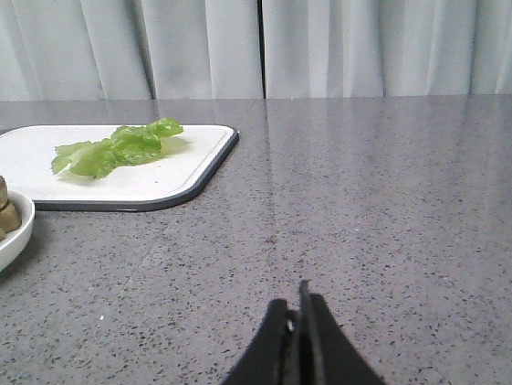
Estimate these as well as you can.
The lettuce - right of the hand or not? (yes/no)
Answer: No
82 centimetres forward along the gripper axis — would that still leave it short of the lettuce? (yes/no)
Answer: No
